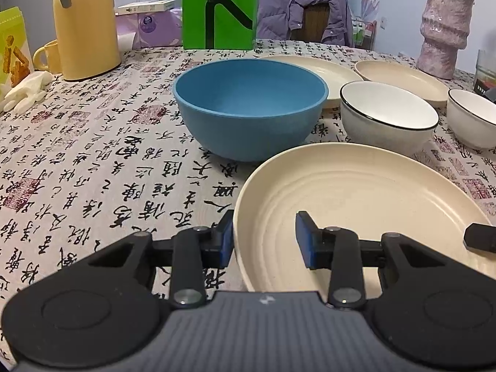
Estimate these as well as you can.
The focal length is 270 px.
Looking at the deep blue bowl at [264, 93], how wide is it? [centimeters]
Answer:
It's about 12.0 centimeters across.
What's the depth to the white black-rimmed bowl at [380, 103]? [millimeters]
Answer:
I'd say 320 millimeters.
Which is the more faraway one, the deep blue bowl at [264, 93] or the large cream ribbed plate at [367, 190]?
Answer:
The deep blue bowl lies farther out.
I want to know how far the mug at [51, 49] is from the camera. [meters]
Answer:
Close to 0.472 meters.
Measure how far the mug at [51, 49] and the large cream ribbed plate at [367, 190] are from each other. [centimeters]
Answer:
Estimated: 71.6 centimeters.
